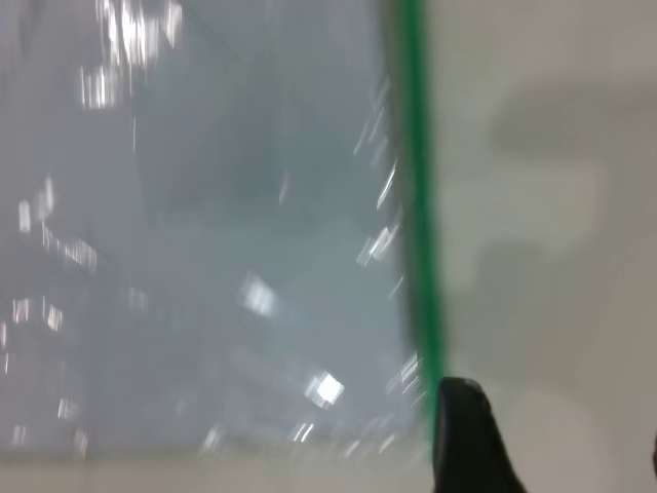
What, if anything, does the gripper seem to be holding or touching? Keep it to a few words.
Unclear; its tip is by the green edge
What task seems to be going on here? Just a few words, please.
Possibly handling a clear plastic bag
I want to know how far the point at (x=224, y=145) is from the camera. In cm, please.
27
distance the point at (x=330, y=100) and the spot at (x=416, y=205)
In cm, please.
6
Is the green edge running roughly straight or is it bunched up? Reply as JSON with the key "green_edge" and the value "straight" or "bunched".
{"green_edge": "straight"}
